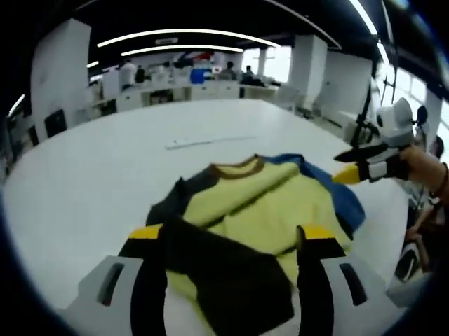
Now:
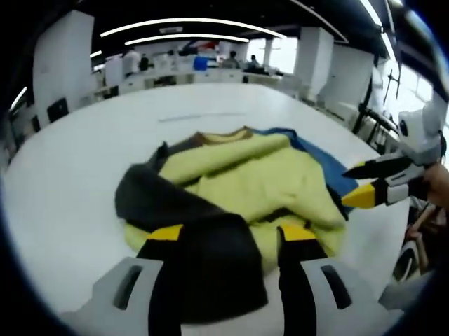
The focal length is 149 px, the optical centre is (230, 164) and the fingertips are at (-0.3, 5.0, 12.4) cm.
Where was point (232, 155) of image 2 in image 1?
[251, 191]
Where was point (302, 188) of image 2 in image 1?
[315, 218]
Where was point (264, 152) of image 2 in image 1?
[277, 183]
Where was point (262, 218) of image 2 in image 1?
[285, 250]
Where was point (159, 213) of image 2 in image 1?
[197, 259]
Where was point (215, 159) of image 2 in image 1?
[236, 197]
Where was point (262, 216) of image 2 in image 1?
[285, 249]
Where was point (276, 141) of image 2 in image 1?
[287, 171]
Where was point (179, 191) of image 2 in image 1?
[213, 238]
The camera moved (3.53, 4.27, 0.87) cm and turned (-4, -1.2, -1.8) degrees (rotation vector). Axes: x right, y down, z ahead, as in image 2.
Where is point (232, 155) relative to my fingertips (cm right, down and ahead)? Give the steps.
Same point in image 1: (251, 191)
Lens distortion: small
Corrected for the turn = (251, 191) rotated by (4, 1.2, 1.8) degrees = (253, 181)
Disparity in y = 181 - 155 = 26 px
Pixels from centre = 181 - 164 = 17 px
Depth = (focal length · move down - pixels from centre · move ahead) / disparity = (149 · 4.27 - 17 · 0.87) / 26 = (636.23 - 14.79) / 26 = 621.44 / 26 = 23.9 cm
Right of the camera = (x - centre x) · depth / focal length = (232 - 230) · 23.9 / 149 = 0.3 cm
Down from the camera = (y - centre y) · depth / focal length = (155 - 164) · 23.9 / 149 = -1.4 cm
Offset = (right, down, depth) - fingertips = (0.3, -1.4, 23.9) - (-0.3, 5.0, 12.4) = (0.6, -6.4, 11.5) cm
Between the fingers? no
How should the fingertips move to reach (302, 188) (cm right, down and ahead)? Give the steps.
Same point in image 1: (315, 218)
Lens distortion: too large to triangulate
Estimated depth ≈ 17.9 cm
Right of the camera ≈ 9.6 cm
Down from the camera ≈ 3.2 cm
Offset = (right, down, depth) - fingertips = (9.6, 3.2, 17.9) - (-0.3, 5.0, 12.4) = (9.9, -1.8, 5.5) cm
Between the fingers? no
